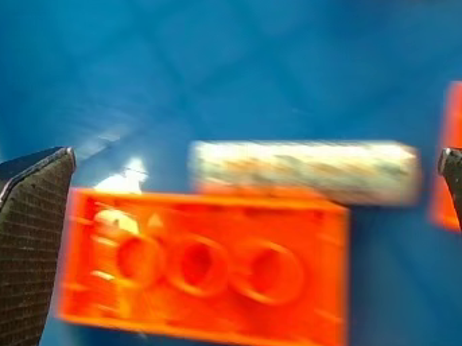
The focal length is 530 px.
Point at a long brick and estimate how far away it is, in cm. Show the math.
Position in the image: (204, 268)
Endpoints: (199, 337), (218, 193)
Span in pixels = √((218 − 199)² + (337 − 193)²) = 145 px
True span ≈ 3.1 cm
Depth = focal length × true span / span in pixels = 530 × 3.1 / 145 = 11.3 cm
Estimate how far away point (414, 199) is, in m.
0.126
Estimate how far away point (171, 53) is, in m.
0.157
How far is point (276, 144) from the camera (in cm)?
12.9
